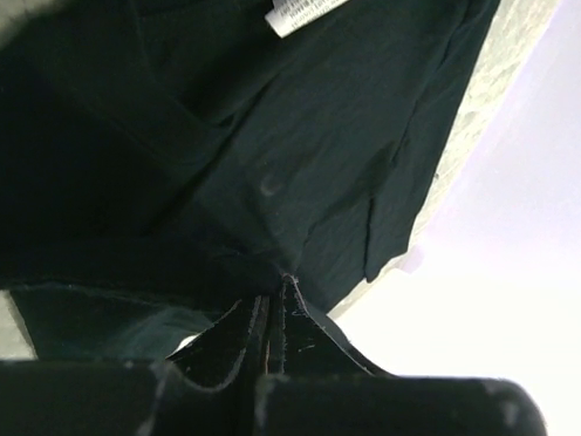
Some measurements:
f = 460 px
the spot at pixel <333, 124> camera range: 26.2cm
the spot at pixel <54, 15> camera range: 11.6cm
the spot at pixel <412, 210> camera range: 58.4cm
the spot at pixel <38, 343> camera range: 21.6cm
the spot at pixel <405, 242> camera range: 73.3cm
